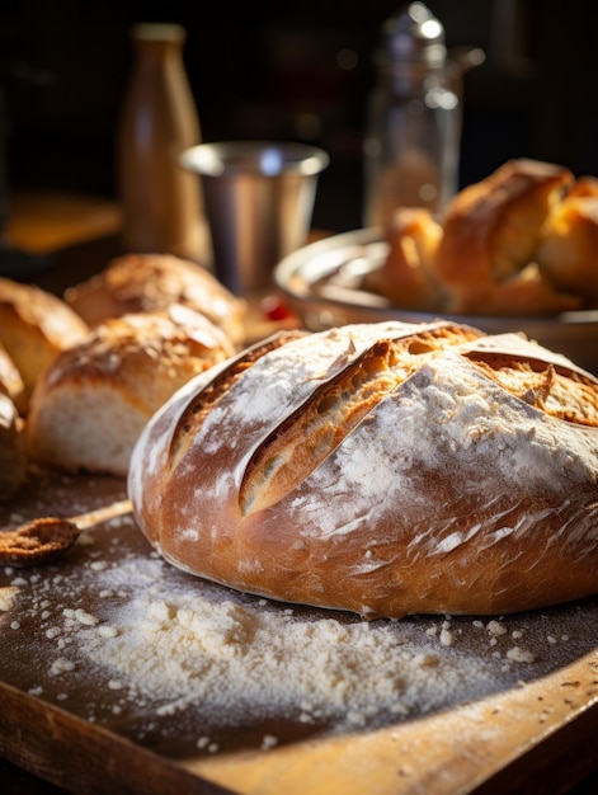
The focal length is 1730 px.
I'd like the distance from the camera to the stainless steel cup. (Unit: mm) 1345 mm
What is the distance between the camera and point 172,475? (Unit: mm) 884 mm
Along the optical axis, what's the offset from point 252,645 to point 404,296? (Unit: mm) 338 mm
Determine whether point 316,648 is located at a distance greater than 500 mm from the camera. yes
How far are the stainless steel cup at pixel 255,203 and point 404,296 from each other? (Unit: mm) 223 mm
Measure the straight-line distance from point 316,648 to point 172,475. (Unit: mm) 123 mm
